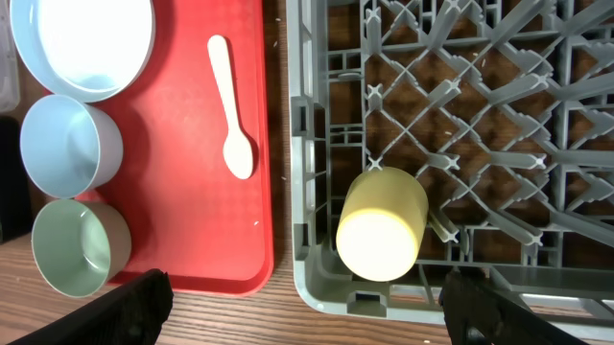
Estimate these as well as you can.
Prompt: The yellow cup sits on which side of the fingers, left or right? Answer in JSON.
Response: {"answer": "right"}

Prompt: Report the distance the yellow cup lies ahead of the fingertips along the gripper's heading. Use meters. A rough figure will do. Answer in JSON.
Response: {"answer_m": 0.11}

